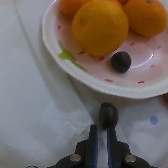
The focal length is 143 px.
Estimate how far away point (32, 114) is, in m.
0.124
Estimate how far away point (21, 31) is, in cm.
14.4
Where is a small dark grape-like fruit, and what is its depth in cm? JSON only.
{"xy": [108, 117], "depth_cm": 12.7}
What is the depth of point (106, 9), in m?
0.123
